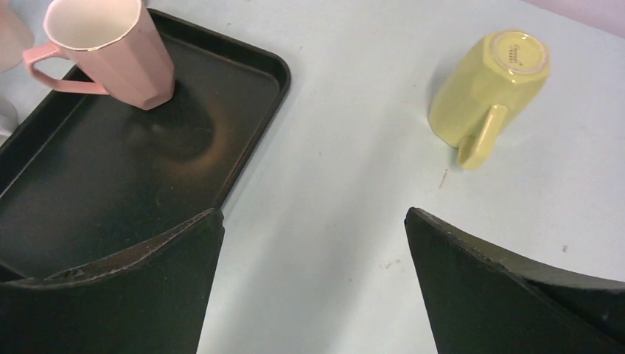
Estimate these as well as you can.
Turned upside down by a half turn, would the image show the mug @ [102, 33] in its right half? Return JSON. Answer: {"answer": "yes"}
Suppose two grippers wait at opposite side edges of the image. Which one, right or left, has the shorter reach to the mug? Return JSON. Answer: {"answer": "left"}
